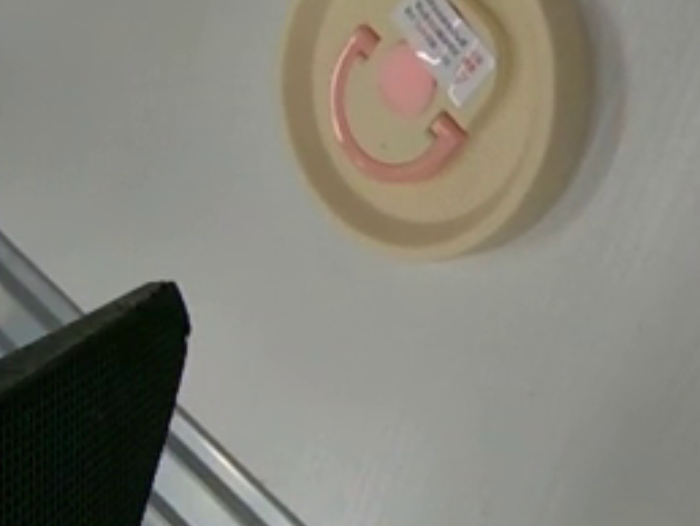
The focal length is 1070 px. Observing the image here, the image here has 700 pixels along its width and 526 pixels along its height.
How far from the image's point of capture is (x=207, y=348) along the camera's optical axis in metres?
0.447

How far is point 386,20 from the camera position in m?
0.342

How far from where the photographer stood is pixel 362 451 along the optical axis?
39.9cm

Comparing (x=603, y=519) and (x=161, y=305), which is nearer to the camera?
(x=161, y=305)

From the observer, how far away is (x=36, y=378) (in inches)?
4.39

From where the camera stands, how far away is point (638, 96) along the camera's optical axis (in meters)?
0.303

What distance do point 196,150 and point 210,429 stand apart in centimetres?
11.4

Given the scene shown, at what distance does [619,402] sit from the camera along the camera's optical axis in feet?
1.062

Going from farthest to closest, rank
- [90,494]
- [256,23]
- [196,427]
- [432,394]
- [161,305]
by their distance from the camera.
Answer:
[196,427] → [256,23] → [432,394] → [161,305] → [90,494]

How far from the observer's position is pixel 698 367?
0.997 feet

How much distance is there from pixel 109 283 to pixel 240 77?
0.400ft

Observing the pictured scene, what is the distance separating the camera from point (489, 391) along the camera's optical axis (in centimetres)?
35.6

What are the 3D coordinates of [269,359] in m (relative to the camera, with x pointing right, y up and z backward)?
(-0.029, -0.036, -0.423)

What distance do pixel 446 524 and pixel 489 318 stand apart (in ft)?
0.254

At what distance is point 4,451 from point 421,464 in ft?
0.941

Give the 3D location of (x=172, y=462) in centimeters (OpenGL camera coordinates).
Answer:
(-7.2, -8.2, -47.0)

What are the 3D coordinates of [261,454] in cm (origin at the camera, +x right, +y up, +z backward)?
(-3.3, -7.4, -43.4)

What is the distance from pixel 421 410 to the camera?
0.377 m

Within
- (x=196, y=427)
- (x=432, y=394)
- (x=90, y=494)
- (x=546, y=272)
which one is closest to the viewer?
(x=90, y=494)

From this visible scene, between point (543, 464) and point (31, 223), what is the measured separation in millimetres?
281

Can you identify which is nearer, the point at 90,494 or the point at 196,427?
the point at 90,494
